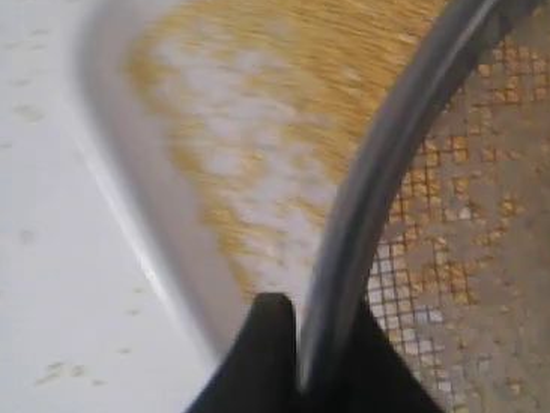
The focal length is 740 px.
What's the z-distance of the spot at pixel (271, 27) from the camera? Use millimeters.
Depth: 212 millimeters.
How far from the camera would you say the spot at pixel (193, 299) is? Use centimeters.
About 22.4 centimeters.
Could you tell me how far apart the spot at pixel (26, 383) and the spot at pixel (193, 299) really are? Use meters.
Roughly 0.056 meters.
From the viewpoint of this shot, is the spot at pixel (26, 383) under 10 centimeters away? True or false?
False.
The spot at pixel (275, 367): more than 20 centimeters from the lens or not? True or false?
False.
